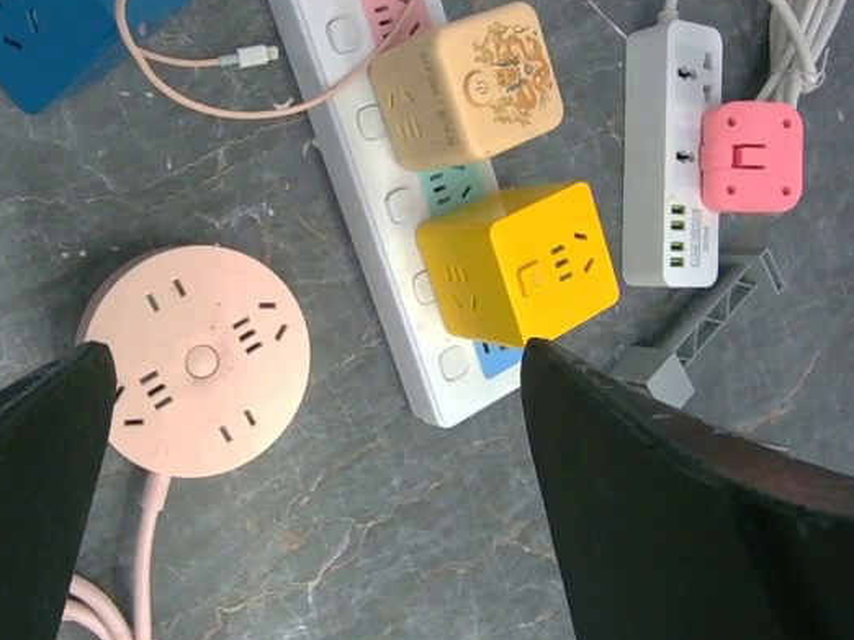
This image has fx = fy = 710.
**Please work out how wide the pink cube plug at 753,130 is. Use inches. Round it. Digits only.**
2

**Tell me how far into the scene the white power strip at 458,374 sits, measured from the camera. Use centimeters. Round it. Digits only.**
36

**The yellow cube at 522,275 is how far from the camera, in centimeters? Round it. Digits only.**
30

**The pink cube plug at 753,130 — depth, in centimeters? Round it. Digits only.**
41

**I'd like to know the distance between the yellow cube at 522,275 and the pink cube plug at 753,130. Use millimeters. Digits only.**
223

